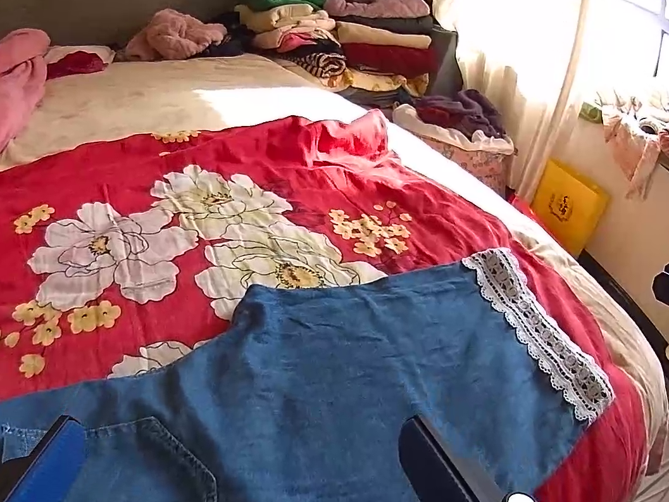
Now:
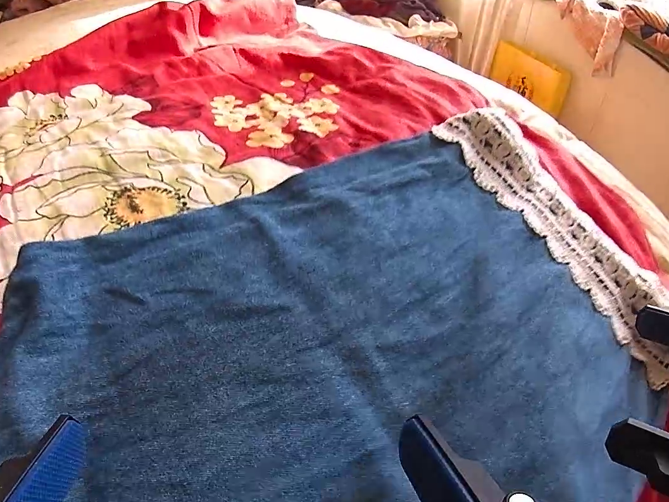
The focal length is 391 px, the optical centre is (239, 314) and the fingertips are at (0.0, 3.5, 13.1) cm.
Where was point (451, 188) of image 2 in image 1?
[466, 296]
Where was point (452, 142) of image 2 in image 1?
[472, 269]
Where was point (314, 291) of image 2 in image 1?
[391, 335]
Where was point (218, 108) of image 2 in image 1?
[334, 219]
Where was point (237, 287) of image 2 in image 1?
[356, 327]
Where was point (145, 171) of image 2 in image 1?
[296, 255]
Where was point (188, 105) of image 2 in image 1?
[316, 212]
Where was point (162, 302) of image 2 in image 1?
[319, 329]
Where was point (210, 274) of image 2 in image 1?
[342, 320]
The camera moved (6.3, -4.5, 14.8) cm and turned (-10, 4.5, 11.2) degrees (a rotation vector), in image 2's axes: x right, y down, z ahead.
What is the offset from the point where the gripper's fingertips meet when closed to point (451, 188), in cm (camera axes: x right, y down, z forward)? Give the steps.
Match in image 1: (466, 296)
Lens distortion: too large to triangulate
Depth ≈ 17.2 cm
Right of the camera ≈ 10.9 cm
Down from the camera ≈ -6.5 cm
From the fingertips = (right, down, depth) - fingertips = (10.9, -6.5, 17.2) - (0.0, 3.5, 13.1) = (10.9, -10.0, 4.1) cm
Between the fingers? no
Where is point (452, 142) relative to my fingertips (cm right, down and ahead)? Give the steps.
Match in image 1: (472, 269)
Lens distortion: too large to triangulate
Depth ≈ 18.4 cm
Right of the camera ≈ 12.2 cm
Down from the camera ≈ -9.9 cm
From the fingertips = (right, down, depth) - fingertips = (12.2, -9.9, 18.4) - (0.0, 3.5, 13.1) = (12.2, -13.4, 5.3) cm
Between the fingers? no
